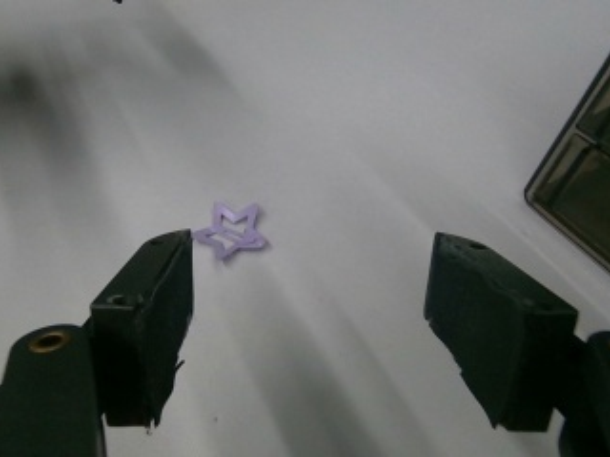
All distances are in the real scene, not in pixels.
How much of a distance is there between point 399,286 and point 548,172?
0.066 metres

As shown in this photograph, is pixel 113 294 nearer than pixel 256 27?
Yes

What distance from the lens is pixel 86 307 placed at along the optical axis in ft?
0.483

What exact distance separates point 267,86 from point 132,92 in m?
0.076

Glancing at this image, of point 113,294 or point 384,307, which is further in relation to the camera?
point 384,307

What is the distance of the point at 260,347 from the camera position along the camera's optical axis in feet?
0.450

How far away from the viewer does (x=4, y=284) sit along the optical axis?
6.06 inches

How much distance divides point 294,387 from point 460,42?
0.203 metres

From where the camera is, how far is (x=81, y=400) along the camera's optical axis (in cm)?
5.0

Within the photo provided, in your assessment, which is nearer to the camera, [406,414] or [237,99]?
[406,414]

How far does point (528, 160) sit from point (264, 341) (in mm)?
132

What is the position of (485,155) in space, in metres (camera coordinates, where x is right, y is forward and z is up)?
(0.076, 0.183, 0.031)

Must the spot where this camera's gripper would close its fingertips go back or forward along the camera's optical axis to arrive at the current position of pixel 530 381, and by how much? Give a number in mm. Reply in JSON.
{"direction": "back", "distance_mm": 42}

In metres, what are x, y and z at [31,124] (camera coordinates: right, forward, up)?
(-0.148, 0.211, 0.056)

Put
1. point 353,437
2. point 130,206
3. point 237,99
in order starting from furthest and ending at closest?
point 237,99, point 130,206, point 353,437

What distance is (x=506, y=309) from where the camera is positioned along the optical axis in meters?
0.073

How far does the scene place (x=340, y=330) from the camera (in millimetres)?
140

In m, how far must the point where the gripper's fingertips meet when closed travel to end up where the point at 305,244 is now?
0.047

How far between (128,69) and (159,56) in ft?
0.066

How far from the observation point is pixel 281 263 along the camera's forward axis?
156 mm

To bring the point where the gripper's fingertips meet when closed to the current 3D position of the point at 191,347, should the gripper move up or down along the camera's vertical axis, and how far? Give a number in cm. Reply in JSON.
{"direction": "down", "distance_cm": 3.4}

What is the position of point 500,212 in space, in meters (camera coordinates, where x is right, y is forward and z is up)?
(0.075, 0.166, 0.006)

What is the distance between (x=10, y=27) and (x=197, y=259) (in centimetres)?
25.7

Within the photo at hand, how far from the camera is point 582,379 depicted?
6.7 cm

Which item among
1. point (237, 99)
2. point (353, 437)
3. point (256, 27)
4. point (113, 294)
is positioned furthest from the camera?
point (256, 27)

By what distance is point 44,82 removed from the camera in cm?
23.4

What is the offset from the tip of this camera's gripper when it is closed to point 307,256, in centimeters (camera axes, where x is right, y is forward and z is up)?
(0.2, 4.4, -0.4)
